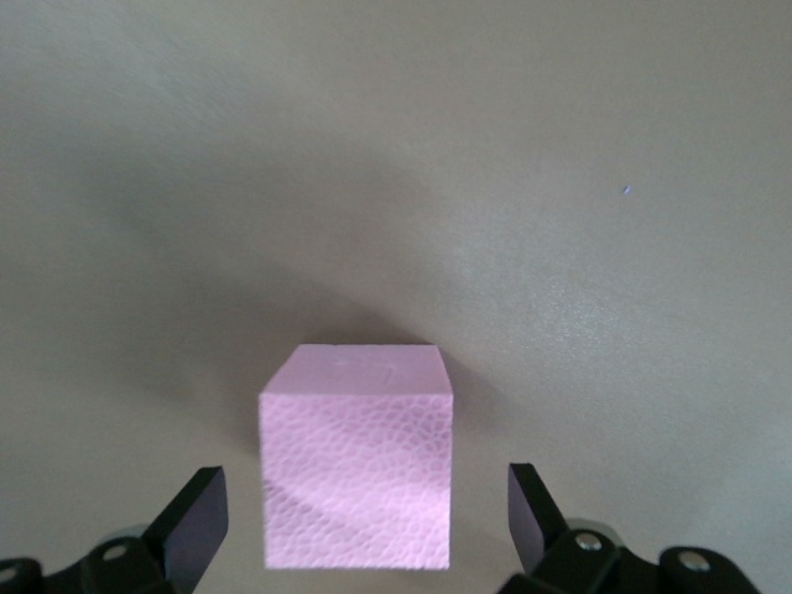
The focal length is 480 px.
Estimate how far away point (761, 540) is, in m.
0.221
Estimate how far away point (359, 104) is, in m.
0.191
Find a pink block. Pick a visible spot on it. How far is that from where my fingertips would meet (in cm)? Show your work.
Where the fingertips would meet: at (367, 473), depth ≈ 16.4 cm
Pink block: at (355, 417), depth ≈ 14.6 cm
Forward = object depth - fingertip depth = 14.6 - 16.4 = -1.8 cm
Right of the fingertips ≈ -0.2 cm
Down from the fingertips ≈ -2.3 cm
Total distance = √(forward² + right² + down²) = √((-1.8)² + (-0.2)² + (-2.3)²) = 2.9 cm
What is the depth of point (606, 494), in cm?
21.7
